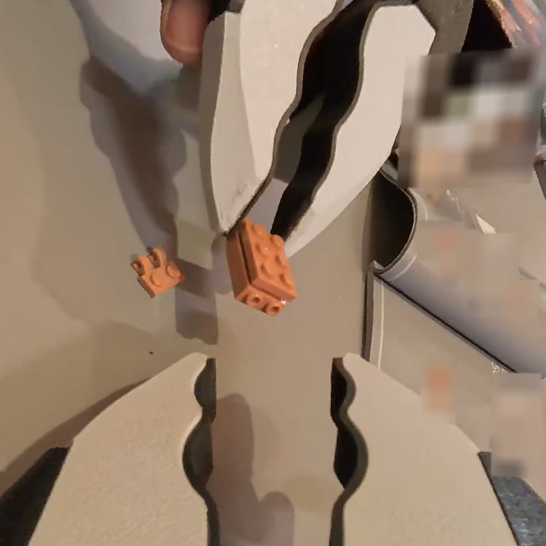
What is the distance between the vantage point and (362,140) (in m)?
0.183

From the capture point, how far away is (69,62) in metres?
0.226

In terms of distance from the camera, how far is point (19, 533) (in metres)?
0.069

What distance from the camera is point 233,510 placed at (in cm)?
14.8

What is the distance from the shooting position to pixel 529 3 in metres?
0.536
